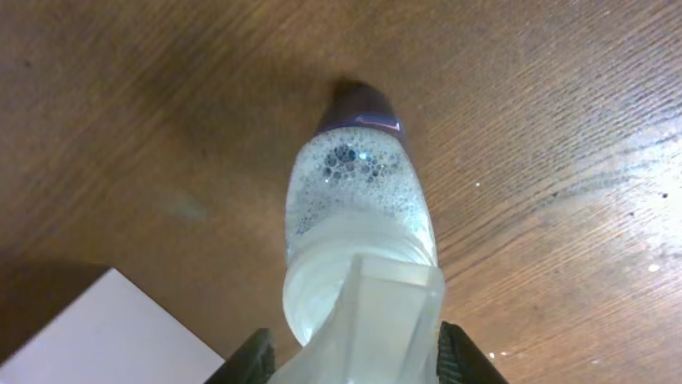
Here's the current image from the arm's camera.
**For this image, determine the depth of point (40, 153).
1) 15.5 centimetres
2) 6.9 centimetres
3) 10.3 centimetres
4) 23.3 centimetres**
4

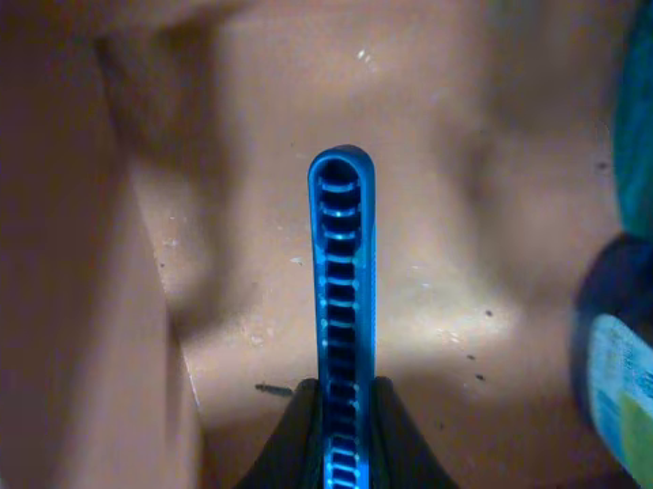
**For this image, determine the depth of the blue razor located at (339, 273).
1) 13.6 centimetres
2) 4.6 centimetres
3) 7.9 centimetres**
3

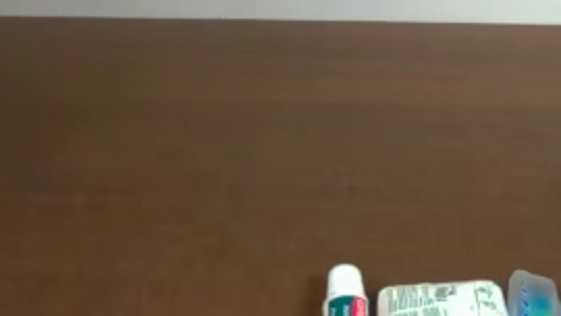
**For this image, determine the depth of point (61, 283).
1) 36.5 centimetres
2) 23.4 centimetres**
1

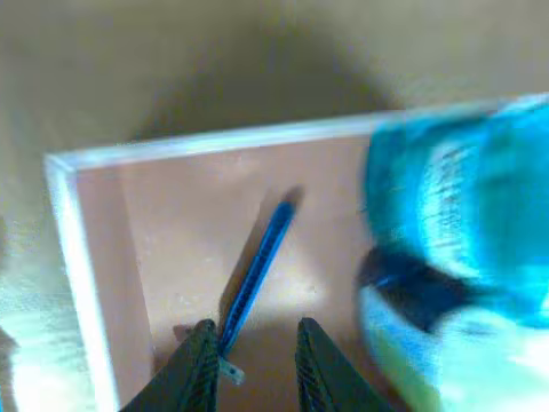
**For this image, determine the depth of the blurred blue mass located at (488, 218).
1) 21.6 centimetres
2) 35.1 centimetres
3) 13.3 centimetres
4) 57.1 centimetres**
3

